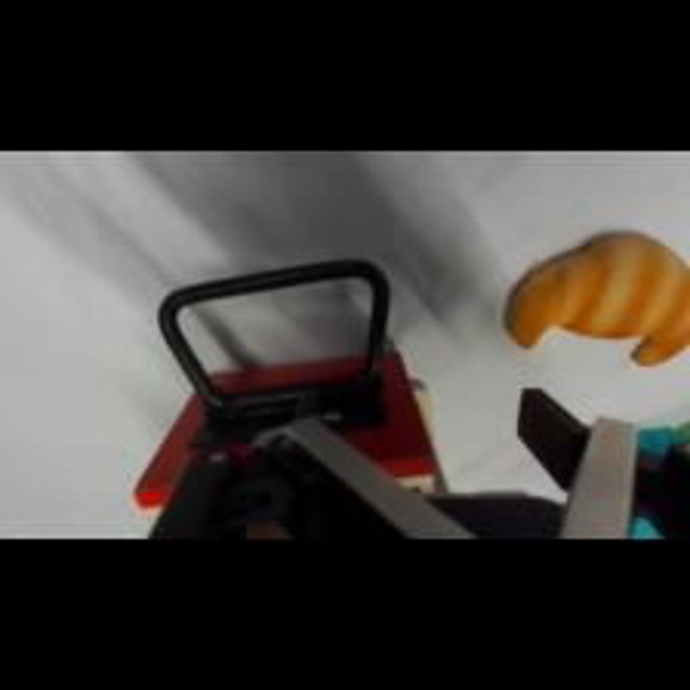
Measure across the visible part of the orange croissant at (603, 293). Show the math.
Real size ≈ 5.2 cm
Opposite edges: (597, 336), (612, 238)
Size in pixels = √((612 − 597)² + (336 − 238)²) = 99 px
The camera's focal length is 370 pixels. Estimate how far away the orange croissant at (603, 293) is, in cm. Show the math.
Depth = focal length × real size ÷ size in pixels = 370 × 5.2 ÷ 99 = 19.4 cm
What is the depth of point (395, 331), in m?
0.22
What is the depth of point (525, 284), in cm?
20.9
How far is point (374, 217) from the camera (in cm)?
19.4
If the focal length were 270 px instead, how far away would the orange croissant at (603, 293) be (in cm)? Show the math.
Depth = focal length × real size ÷ size in pixels = 270 × 5.2 ÷ 99 = 14.2 cm
